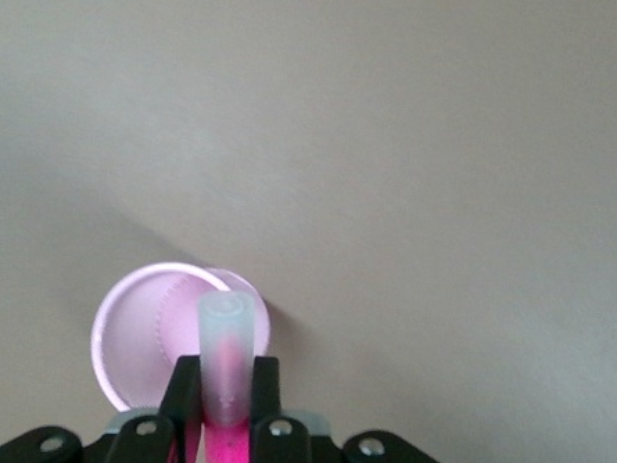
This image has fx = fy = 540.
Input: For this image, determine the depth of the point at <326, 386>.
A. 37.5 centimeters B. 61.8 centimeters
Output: A
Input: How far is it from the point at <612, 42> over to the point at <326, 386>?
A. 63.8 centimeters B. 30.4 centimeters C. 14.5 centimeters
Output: B
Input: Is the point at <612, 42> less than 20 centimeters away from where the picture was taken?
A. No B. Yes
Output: A
